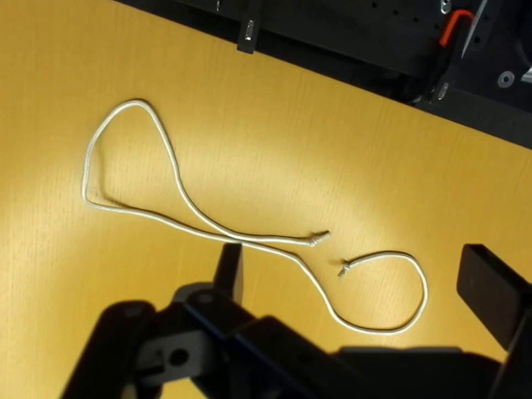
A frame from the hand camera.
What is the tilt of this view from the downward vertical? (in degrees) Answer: 20
